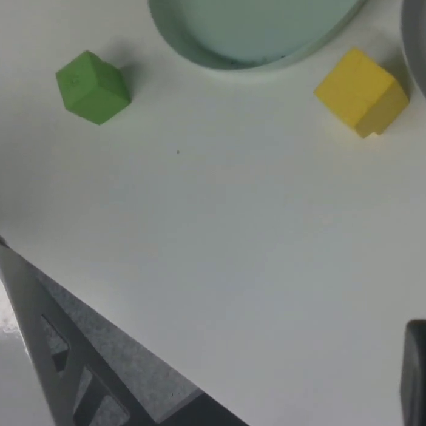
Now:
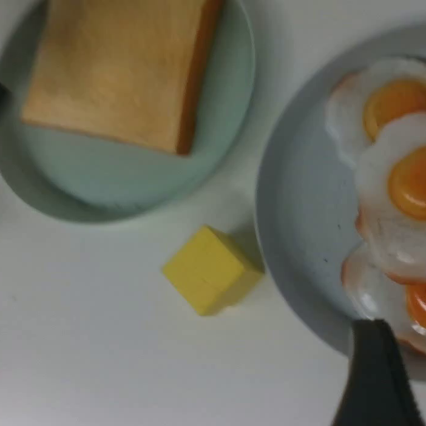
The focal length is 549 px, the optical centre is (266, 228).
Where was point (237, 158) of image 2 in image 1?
out of view
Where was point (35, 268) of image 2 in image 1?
[193, 123]
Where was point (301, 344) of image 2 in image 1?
out of view
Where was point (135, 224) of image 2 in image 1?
[282, 73]
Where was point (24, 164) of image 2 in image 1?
[181, 32]
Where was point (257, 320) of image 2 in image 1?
[402, 144]
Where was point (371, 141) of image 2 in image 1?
out of view
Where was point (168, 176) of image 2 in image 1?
[312, 26]
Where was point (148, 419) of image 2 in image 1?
[300, 240]
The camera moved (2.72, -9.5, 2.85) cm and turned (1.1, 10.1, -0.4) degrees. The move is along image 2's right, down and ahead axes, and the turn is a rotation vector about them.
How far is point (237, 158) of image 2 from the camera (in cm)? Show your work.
Match in image 1: out of view, so can't triangulate
Estimated depth ≈ 33.1 cm
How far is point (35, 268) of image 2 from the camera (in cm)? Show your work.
Match in image 1: (193, 123)
Lens distortion: small
Corrected for the turn = (193, 123) rotated by (-1.1, -10.1, 0.4) degrees = (92, 129)
Disparity in y = 129 - 268 = -139 px
Pixels from centre = 129 - 228 = -99 px
Depth = (focal length * move down - pixels from centre * move ahead) / disparity = (549 * (-9.5) - (-99) * 2.85) / (-139) = (-5215.5 - (-282.15)) / (-139) = -4933.35 / (-139) = 35.5 cm
